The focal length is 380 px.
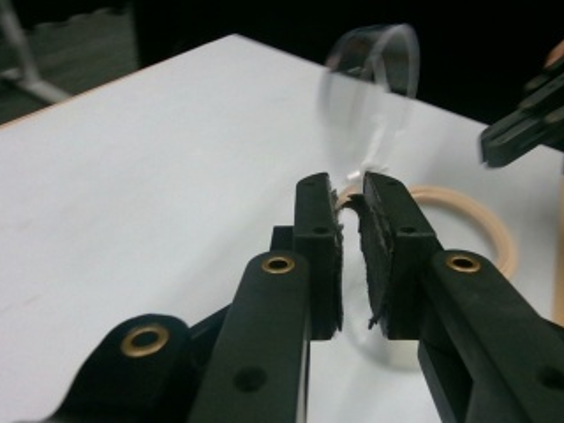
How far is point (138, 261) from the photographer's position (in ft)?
0.936

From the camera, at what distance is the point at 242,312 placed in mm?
64

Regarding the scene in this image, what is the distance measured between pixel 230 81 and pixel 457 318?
49.5 cm

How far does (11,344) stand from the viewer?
9.28 inches

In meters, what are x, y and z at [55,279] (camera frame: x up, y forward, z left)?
(-0.046, 0.269, 0.151)

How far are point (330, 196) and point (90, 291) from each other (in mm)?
223

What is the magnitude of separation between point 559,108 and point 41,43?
251.4cm

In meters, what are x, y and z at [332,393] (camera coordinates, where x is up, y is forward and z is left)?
(-0.111, 0.230, -0.031)

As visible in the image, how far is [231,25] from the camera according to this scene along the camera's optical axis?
39.39 inches

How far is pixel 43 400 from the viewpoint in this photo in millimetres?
216

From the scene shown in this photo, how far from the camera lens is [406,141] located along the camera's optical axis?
0.450m

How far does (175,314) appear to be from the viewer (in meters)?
0.258

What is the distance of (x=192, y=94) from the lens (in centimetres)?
47.2

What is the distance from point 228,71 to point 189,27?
0.749 m

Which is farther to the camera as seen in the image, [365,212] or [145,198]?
[145,198]

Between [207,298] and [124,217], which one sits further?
[124,217]

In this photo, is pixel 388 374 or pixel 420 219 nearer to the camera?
pixel 420 219
